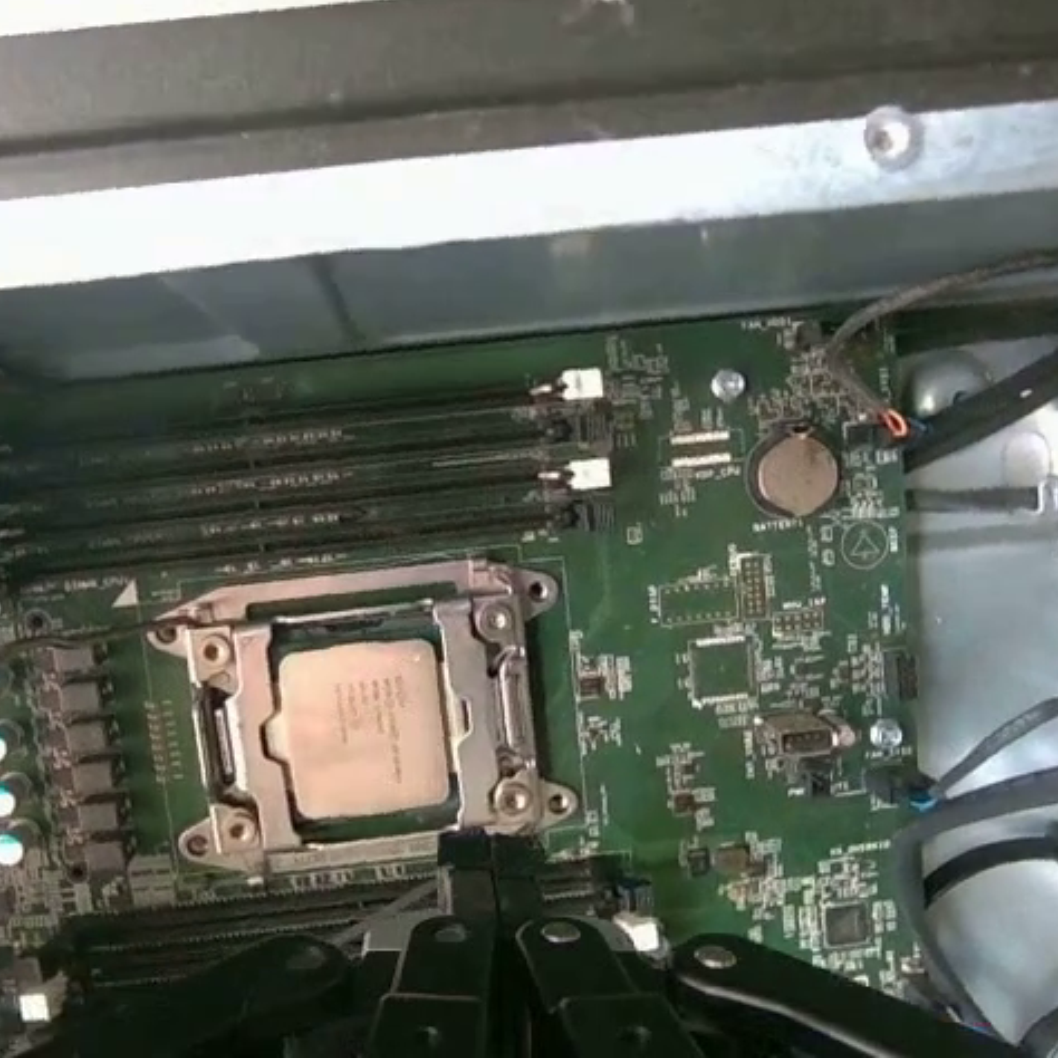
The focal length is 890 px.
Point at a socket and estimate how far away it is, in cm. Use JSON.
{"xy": [219, 757], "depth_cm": 22.4}
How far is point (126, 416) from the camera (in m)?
0.22
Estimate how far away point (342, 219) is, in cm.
7.1
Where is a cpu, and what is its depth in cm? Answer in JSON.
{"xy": [367, 733], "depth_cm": 22.0}
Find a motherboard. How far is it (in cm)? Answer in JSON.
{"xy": [704, 657], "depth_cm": 23.0}
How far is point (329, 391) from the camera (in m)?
0.22
